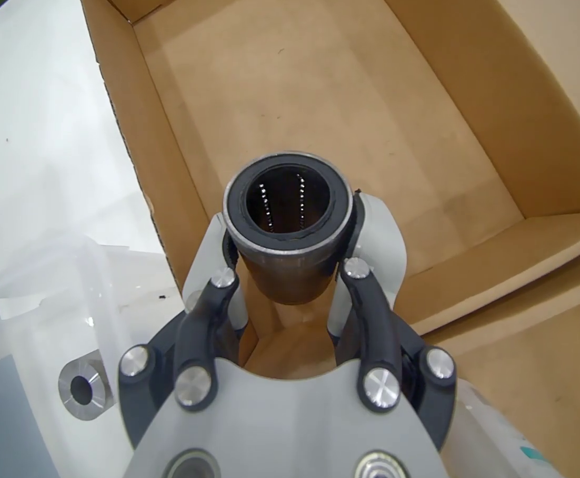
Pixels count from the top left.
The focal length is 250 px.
Guess how far point (309, 321) is from the lens.
Answer:
About 17.6 cm.
So how far away from us is point (466, 328) in this picture?
Answer:
About 10.6 cm.
Estimate the distance from the camera to point (314, 318).
Answer:
About 17.5 cm.
What's the spatial distance between point (470, 400) and point (309, 321)?
Answer:
About 10.0 cm.
Check: point (121, 103) nearer than 7 cm to camera?
Answer:
Nope.
how far between point (121, 103) and point (314, 318)
Answer:
About 18.3 cm.
Where along the depth axis is point (185, 201), counting from the camera?
Answer:
About 16.8 cm.
Estimate the distance that separates point (466, 328) and point (188, 77).
Answer:
About 25.2 cm.
